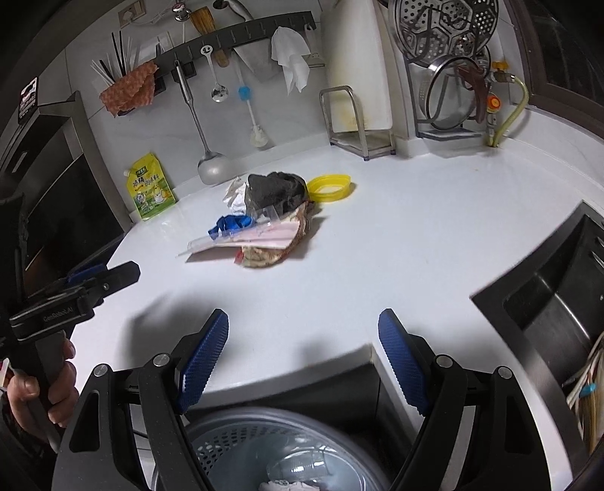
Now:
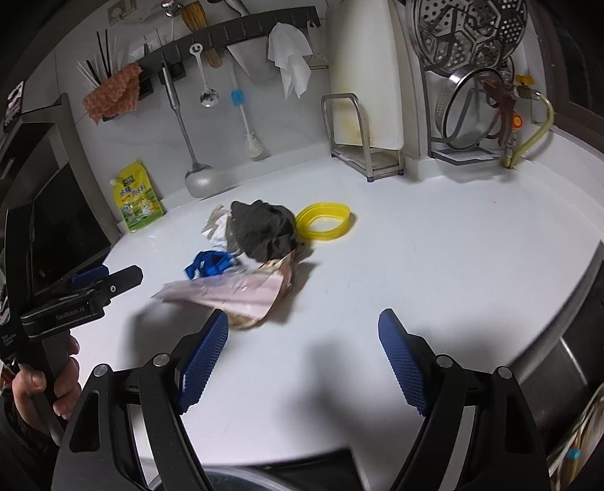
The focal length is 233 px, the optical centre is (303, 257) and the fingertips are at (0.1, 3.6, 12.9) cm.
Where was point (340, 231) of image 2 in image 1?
[343, 193]
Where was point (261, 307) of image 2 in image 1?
[283, 242]
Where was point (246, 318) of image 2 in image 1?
[270, 254]
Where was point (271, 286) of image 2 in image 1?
[291, 228]
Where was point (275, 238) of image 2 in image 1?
[290, 198]
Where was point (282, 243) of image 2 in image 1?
[296, 201]
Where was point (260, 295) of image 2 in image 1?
[282, 234]
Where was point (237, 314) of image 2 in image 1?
[263, 249]
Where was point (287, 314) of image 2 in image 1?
[305, 253]
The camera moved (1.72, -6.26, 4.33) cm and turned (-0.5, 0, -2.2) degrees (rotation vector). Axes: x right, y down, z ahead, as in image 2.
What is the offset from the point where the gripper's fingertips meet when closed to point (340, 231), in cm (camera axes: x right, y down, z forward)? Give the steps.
In image 1: (343, 193)
Lens distortion: small
Without the rotation = (343, 193) rotated by (0.5, 0, 2.2) degrees = (346, 192)
Shift in y = 192 - 231 = -39 px
Pixels from centre = 192 - 257 = -65 px
Depth = (focal length * move down - pixels from centre * move ahead) / shift = (233 * (-6.26) - (-65) * 4.33) / (-39) = (-1458.58 - (-281.45)) / (-39) = -1177.13 / (-39) = 30.2 cm
Right of the camera = (x - centre x) * depth / focal length = (340 - 303) * 30.2 / 233 = 4.8 cm
Down from the camera = (y - centre y) * depth / focal length = (231 - 257) * 30.2 / 233 = -3.4 cm
Offset = (right, down, depth) - fingertips = (4.8, -3.4, 30.2) - (0.1, 3.6, 12.9) = (4.7, -7.0, 17.3) cm
Between the fingers? no
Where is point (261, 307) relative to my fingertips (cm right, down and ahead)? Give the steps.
In image 1: (283, 242)
Lens distortion: small
Without the rotation = (283, 242) rotated by (0.5, 0, 2.2) degrees = (284, 239)
Shift in y = 239 - 307 = -68 px
Pixels from centre = 239 - 257 = -18 px
Depth = (focal length * move down - pixels from centre * move ahead) / shift = (233 * (-6.26) - (-18) * 4.33) / (-68) = (-1458.58 - (-77.94)) / (-68) = -1380.64 / (-68) = 20.3 cm
Right of the camera ≈ -3.8 cm
Down from the camera ≈ 4.5 cm
Offset = (right, down, depth) - fingertips = (-3.8, 4.5, 20.3) - (0.1, 3.6, 12.9) = (-3.9, 0.9, 7.4) cm
Between the fingers? no
